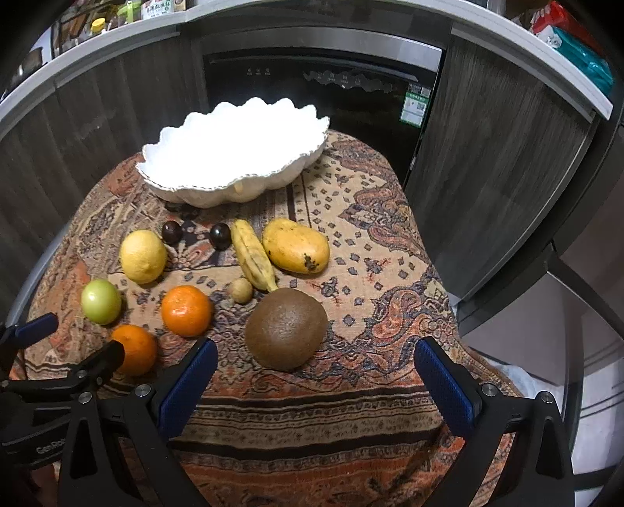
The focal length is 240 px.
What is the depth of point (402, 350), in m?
0.195
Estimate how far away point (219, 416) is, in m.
0.154
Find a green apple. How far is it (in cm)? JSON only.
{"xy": [109, 305], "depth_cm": 17.4}
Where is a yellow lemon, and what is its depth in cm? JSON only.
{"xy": [141, 252], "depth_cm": 19.1}
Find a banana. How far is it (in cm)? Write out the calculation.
Pixel: (252, 257)
Opposite edges: (239, 263), (264, 250)
Apparent span = sqrt((264 - 239)^2 + (263 - 250)^2) = 28 px
Real span: about 2.7 cm
Depth = focal length * real span / apparent span = 240 * 2.7 / 28 = 23.1 cm
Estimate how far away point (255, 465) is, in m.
0.133
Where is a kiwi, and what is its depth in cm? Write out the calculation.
Pixel: (287, 326)
Opposite edges: (254, 310), (315, 350)
Apparent span = sqrt((315 - 254)^2 + (350 - 310)^2) = 73 px
Real span: about 5.3 cm
Depth = focal length * real span / apparent span = 240 * 5.3 / 73 = 17.4 cm
